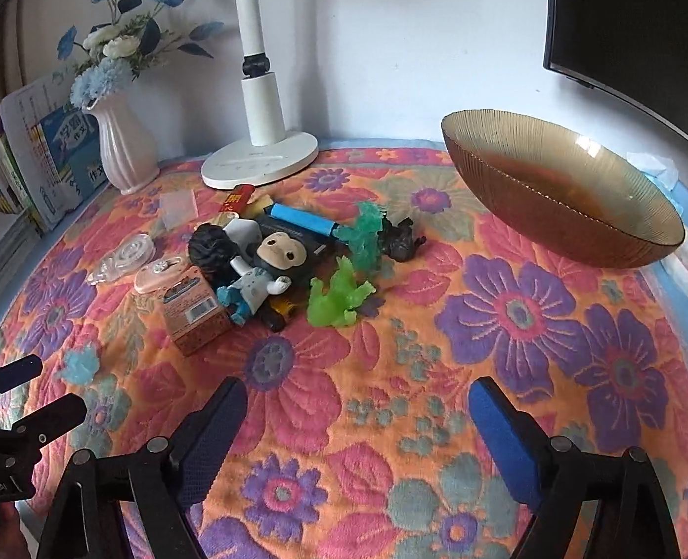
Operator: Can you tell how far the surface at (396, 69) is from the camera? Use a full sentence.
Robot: The surface at (396, 69) appears at a camera distance of 14.0 inches.
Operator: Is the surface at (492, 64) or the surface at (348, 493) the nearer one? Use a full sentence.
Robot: Weighing the surface at (492, 64) against the surface at (348, 493) for camera distance, the nearer is the surface at (348, 493).
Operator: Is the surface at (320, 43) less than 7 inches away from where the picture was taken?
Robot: No
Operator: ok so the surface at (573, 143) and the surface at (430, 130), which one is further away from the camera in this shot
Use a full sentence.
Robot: Seen from the camera, of the surface at (573, 143) and the surface at (430, 130) the further one is the surface at (430, 130).
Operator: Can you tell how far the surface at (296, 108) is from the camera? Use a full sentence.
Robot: The range from the camera to the surface at (296, 108) is 16.4 inches.
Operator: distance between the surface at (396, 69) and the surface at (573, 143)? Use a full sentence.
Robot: The segment joining the surface at (396, 69) and the surface at (573, 143) has a length of 10.3 inches.
